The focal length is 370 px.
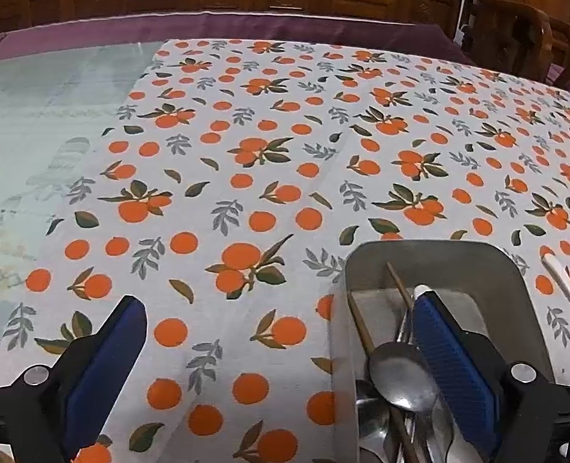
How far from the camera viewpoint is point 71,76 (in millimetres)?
460

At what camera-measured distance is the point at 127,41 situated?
0.832m

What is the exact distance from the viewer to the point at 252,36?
0.852m

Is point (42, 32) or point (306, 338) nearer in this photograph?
point (306, 338)

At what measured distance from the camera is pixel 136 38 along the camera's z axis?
0.842 meters

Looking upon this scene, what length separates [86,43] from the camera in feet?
2.753

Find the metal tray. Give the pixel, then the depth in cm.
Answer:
(514,270), 20.8 cm

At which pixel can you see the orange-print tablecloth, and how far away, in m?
[256, 163], 0.341 m

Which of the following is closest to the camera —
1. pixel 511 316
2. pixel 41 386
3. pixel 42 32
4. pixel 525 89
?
pixel 41 386

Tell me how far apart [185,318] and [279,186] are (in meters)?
0.145

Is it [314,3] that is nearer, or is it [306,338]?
[306,338]

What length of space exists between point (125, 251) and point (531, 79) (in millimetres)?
857

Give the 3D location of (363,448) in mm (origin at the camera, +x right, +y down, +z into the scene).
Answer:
(45, 125, 182)

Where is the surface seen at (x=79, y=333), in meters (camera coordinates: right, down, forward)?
(-0.137, 0.072, 0.215)

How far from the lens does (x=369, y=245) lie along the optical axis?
216mm

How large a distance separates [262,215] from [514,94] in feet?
1.716

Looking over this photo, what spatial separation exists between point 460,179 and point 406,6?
3.264ft

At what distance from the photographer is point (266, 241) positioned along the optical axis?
0.280m

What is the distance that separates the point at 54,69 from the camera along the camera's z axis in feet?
1.583
